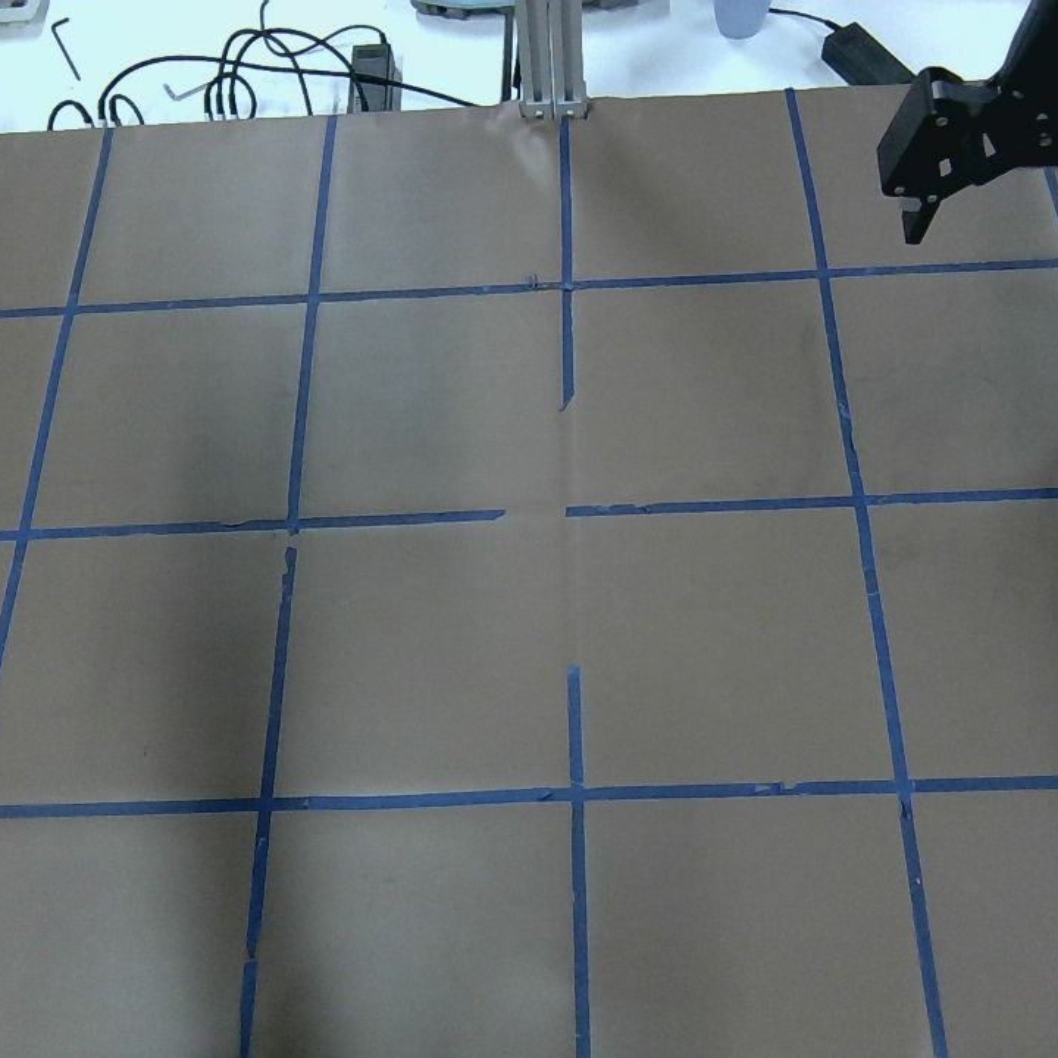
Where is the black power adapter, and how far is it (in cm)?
(851, 52), 116.3 cm
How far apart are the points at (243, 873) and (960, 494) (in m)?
0.654
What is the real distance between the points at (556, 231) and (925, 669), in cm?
53.5
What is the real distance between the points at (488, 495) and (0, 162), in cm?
67.2
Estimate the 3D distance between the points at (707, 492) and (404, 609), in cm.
27.8
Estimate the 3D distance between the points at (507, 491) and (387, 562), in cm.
12.1
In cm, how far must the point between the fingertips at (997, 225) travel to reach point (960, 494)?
35.8
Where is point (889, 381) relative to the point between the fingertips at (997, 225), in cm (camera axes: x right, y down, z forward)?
6.3, 3.2, 36.3
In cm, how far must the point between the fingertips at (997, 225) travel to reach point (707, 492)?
37.5
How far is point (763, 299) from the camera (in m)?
0.960
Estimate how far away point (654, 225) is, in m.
1.004
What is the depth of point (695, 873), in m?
0.756
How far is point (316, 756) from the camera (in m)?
0.805
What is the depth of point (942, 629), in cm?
82.7
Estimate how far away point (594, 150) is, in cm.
104.6
